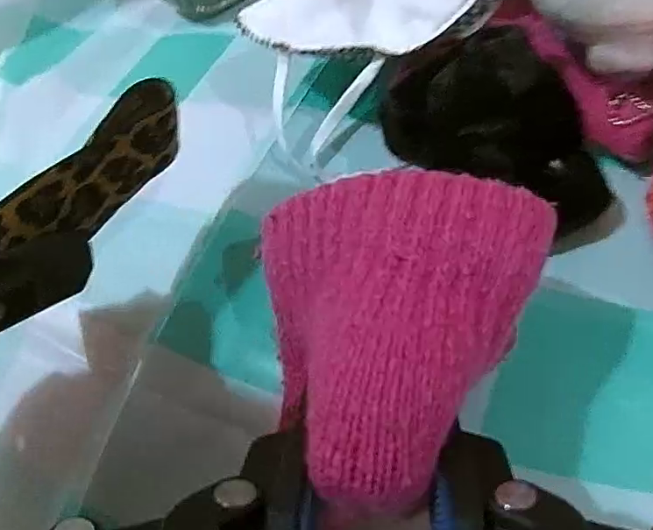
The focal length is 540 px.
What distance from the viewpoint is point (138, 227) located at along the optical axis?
0.666 ft

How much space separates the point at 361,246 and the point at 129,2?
30.3cm

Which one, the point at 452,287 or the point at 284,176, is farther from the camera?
the point at 284,176

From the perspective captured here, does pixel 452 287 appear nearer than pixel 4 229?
Yes

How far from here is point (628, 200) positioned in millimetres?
164

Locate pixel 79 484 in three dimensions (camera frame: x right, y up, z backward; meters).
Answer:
(-0.080, -0.069, -0.149)

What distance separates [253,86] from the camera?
237 mm

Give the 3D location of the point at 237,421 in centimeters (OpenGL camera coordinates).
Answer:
(-2.6, -4.6, -15.2)

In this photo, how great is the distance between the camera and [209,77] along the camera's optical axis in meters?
0.251

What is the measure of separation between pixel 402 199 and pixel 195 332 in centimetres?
9.5

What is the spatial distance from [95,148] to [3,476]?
0.118 metres

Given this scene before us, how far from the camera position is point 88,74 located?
277 mm

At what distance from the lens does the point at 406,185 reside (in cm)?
10.4

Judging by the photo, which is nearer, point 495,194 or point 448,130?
point 495,194

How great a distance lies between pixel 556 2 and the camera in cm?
15.4

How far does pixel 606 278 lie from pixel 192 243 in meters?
0.142

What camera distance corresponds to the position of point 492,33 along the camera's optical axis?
0.157 meters
